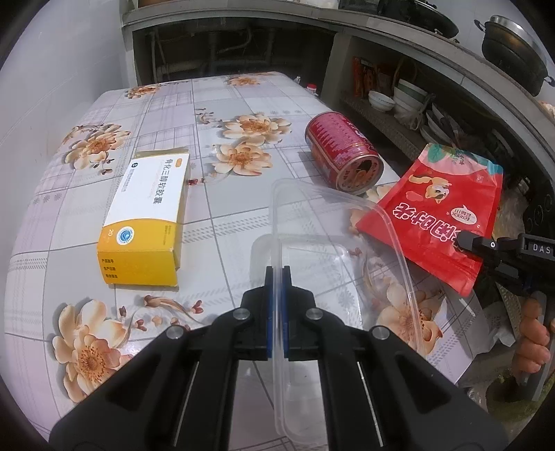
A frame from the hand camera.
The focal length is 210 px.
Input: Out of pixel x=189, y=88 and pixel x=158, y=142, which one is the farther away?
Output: pixel x=189, y=88
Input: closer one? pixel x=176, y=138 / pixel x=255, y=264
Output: pixel x=255, y=264
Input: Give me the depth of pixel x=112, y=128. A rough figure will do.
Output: 0.27 m
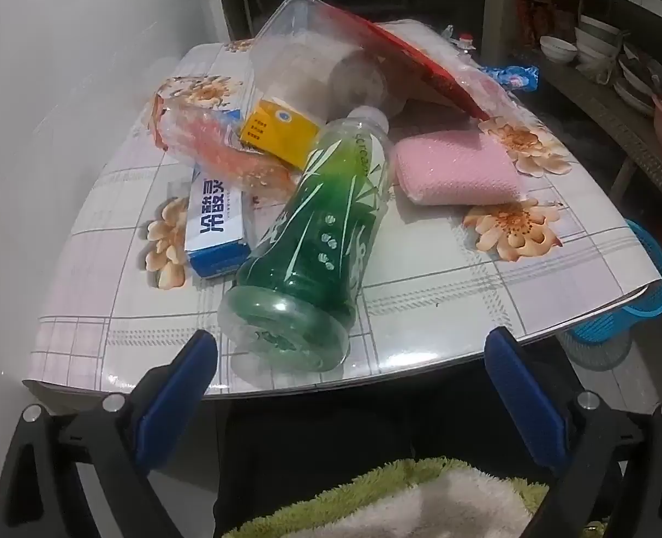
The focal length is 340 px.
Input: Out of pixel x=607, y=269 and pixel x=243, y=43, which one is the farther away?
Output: pixel x=243, y=43
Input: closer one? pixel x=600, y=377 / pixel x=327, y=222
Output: pixel x=327, y=222
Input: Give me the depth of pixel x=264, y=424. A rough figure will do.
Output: 0.22 m
